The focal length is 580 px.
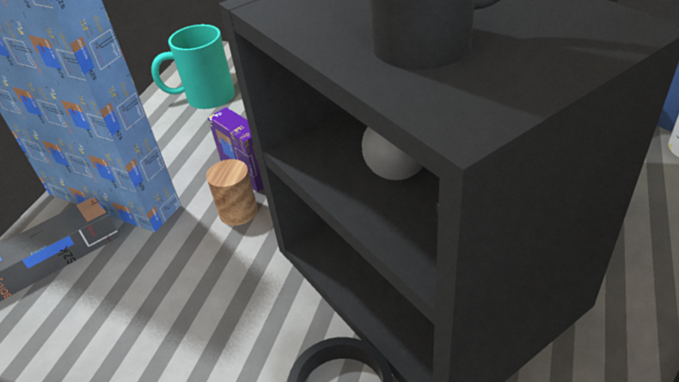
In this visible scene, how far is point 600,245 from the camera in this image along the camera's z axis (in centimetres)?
48.1

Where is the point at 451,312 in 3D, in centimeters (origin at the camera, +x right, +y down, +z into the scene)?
(7.2, 7.8, 37.4)

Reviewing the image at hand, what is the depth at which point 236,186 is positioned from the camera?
2.152ft

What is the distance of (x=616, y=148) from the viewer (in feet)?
1.294

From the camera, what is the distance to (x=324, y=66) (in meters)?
0.375

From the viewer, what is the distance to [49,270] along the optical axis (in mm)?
659

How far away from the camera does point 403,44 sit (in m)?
0.353

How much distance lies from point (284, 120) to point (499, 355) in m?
0.277

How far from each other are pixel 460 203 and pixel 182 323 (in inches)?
15.33

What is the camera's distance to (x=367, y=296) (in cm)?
58.0

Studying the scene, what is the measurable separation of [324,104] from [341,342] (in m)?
0.225

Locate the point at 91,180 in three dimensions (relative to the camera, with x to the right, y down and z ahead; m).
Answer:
(-0.289, -0.012, 0.683)

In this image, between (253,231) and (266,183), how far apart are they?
4.90 inches

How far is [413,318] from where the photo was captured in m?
0.556

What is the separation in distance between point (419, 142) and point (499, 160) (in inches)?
1.70

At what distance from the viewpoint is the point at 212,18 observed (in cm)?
277.2

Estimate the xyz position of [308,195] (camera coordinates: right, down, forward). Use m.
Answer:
(-0.027, 0.004, 0.495)

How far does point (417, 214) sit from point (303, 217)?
7.54 inches
